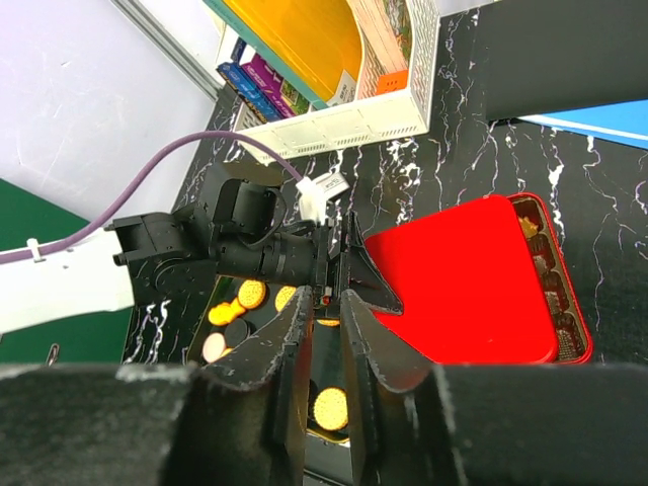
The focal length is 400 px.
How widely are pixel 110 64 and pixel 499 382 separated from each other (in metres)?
0.954

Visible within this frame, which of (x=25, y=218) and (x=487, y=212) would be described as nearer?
(x=487, y=212)

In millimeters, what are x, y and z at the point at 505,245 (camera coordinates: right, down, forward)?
(178, -2, 396)

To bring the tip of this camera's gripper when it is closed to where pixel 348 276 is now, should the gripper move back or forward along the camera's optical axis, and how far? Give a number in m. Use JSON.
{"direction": "forward", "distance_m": 0.247}

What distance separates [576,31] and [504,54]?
0.286ft

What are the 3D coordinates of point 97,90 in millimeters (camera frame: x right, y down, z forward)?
(-451, -307, 768)

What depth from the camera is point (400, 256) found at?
17.76 inches

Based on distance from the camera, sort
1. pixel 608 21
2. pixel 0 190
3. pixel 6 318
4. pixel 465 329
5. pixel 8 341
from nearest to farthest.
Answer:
pixel 6 318 < pixel 465 329 < pixel 608 21 < pixel 8 341 < pixel 0 190

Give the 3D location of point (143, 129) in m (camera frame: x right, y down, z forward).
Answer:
(-0.399, -0.255, 0.851)

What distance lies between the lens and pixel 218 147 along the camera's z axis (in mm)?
859

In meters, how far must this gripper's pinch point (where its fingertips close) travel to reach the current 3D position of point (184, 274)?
0.235

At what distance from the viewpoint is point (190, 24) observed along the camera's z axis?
0.838 m

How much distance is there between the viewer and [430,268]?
0.427 m

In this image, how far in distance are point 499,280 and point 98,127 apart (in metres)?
0.778

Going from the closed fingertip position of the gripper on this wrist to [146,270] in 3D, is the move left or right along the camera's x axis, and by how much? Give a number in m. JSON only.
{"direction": "left", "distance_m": 0.150}

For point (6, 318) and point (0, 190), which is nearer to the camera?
point (6, 318)

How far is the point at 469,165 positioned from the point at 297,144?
0.291m

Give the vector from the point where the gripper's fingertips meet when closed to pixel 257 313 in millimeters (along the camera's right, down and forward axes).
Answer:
(-106, 81, 457)

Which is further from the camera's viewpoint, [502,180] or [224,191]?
[502,180]

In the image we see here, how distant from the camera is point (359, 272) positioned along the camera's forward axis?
41.7cm

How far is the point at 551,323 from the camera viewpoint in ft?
1.164

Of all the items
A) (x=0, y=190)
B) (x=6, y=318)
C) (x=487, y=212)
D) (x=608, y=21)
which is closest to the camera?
(x=6, y=318)

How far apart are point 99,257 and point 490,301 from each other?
353 mm

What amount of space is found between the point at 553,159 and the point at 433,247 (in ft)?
0.658

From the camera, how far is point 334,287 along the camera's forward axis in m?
0.401

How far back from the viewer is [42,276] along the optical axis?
303 millimetres

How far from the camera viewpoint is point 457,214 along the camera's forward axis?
1.419 feet
